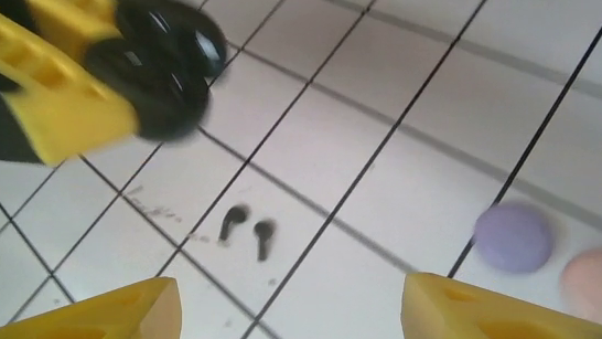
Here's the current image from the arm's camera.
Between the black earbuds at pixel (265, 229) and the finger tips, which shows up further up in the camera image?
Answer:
The black earbuds at pixel (265, 229) is further up in the camera image.
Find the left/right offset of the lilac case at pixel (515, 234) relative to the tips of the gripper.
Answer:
For the lilac case at pixel (515, 234): 16 cm to the right.
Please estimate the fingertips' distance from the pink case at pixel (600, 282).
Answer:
The fingertips are 27 cm from the pink case at pixel (600, 282).
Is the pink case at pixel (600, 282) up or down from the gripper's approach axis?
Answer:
In the gripper's own frame, the vertical direction toward the pink case at pixel (600, 282) is down.
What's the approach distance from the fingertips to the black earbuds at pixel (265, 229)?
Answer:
Still 23 cm.
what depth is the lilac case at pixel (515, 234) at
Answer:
I'd estimate 29 cm.
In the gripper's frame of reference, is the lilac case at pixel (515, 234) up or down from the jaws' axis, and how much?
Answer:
In the gripper frame, the vertical correction needed to align with the lilac case at pixel (515, 234) is 12 cm down.
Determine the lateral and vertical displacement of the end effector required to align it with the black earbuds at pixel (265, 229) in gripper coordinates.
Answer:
The alignment correction needed for the black earbuds at pixel (265, 229) in gripper coordinates is 2 cm to the left and 16 cm down.
